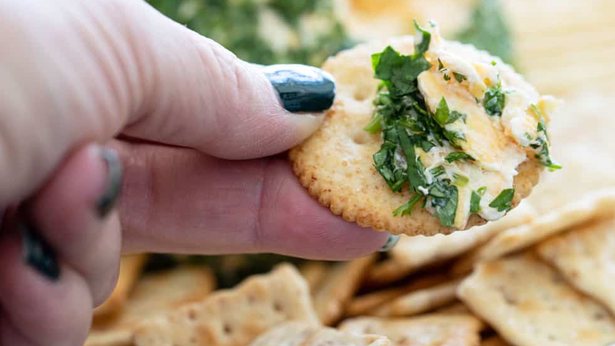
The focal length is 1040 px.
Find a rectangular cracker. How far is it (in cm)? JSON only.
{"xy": [566, 216], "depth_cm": 23.2}
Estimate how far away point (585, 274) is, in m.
0.234
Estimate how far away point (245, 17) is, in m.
0.279
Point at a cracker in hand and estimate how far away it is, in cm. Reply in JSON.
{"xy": [425, 138], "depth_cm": 19.4}
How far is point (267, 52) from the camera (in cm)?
27.5
